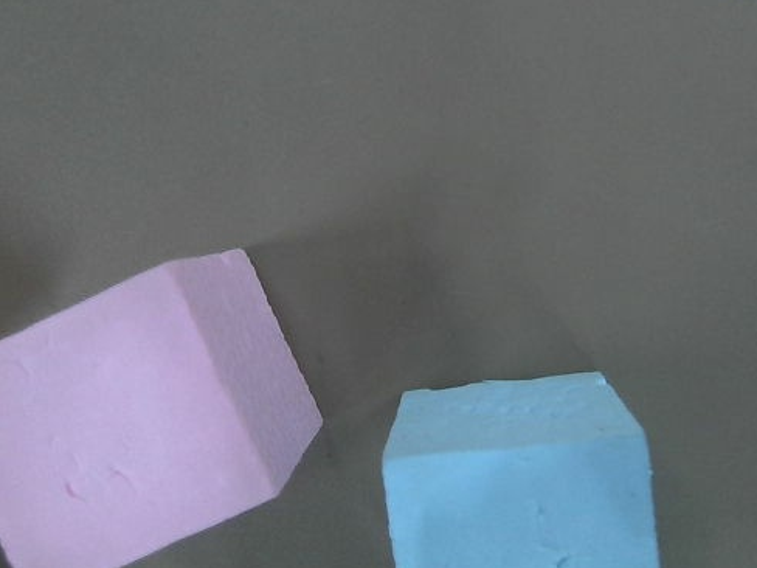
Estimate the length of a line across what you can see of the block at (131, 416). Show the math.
True size ≈ 5.7 cm
Opposite edges: (79, 304), (186, 535)
Size in the image = √((186 - 79)² + (535 - 304)²) = 255 px
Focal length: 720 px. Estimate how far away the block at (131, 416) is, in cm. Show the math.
Depth = focal length × true size / size in the image = 720 × 5.7 / 255 = 16.1 cm
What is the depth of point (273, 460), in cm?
17.0
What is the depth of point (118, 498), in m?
0.162
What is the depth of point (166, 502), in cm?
16.2
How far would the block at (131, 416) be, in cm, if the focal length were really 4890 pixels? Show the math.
Depth = focal length × true size / size in the image = 4890 × 5.7 / 255 = 109.3 cm
